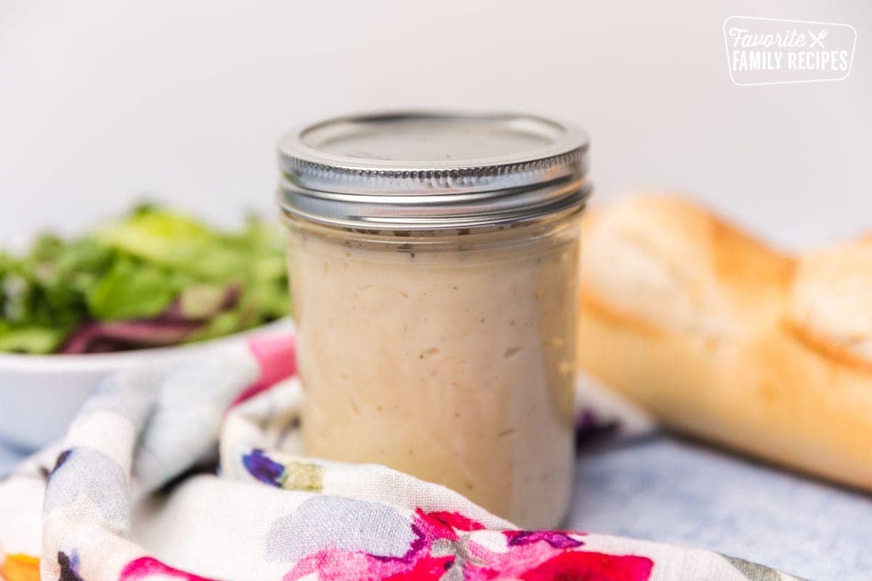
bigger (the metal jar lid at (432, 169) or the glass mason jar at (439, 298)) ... glass mason jar
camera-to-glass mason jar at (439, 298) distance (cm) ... 36
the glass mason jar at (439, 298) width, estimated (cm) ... 8
